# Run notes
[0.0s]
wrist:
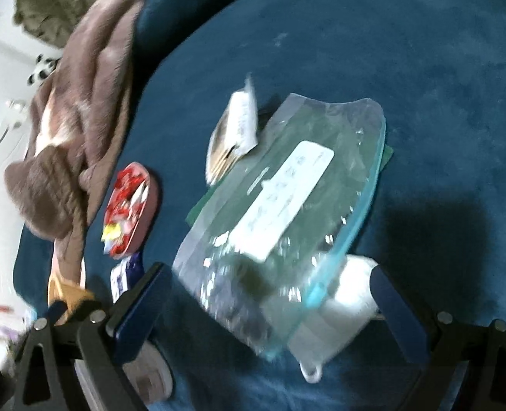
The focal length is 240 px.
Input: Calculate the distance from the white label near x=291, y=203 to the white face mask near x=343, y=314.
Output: Approximately 0.084 metres.
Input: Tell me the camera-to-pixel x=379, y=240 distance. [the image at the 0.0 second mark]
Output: Somewhere near 0.148 metres.
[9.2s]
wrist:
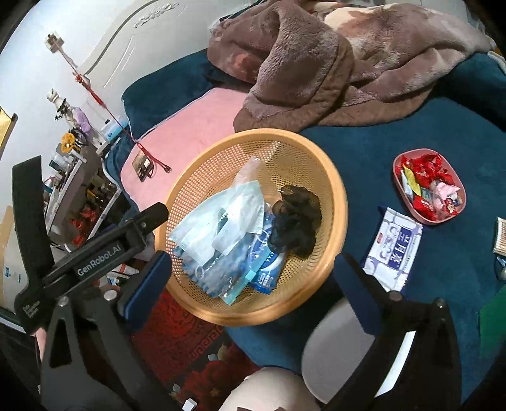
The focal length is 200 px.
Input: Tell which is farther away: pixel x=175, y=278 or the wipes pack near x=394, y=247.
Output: Pixel x=175, y=278, I'd say.
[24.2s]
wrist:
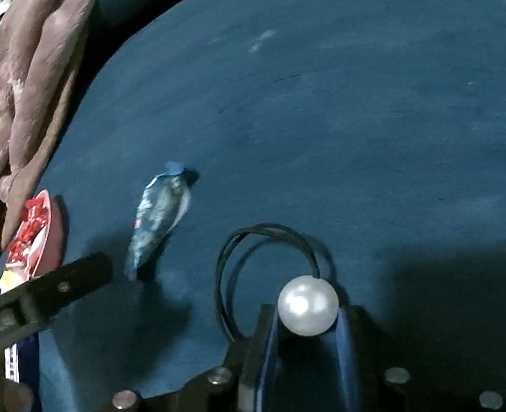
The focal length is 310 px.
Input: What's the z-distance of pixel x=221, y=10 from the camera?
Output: Roughly 0.310 metres from the viewpoint.
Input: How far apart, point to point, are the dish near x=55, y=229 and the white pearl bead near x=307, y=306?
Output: 0.282 metres or so.
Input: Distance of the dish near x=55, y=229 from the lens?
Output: It's roughly 0.279 metres from the lens.
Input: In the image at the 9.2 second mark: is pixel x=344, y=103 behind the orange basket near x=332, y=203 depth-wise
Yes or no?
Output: Yes.
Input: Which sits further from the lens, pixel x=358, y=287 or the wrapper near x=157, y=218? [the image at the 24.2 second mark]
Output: The wrapper near x=157, y=218 is farther.
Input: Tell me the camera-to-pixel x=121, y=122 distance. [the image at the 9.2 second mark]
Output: Looks like 0.798 metres.
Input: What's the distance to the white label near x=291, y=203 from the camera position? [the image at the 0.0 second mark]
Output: 0.158 metres from the camera.
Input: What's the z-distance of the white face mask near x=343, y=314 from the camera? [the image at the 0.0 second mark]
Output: 0.135 metres, roughly.
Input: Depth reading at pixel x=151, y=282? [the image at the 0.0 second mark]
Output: The depth is 0.092 metres.
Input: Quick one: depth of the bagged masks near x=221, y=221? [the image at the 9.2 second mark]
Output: 0.266 metres or so.
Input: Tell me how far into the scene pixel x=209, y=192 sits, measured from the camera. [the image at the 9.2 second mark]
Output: Looks like 0.356 metres.
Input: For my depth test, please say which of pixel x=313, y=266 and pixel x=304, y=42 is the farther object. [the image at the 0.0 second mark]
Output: pixel x=304, y=42
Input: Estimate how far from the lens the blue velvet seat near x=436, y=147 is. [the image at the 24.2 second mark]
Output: Estimated at 0.127 metres.
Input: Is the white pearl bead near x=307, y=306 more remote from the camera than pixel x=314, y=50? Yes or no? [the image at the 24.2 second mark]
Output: No.
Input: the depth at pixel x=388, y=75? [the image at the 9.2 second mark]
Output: Pixel x=388, y=75 sits about 0.285 metres away.
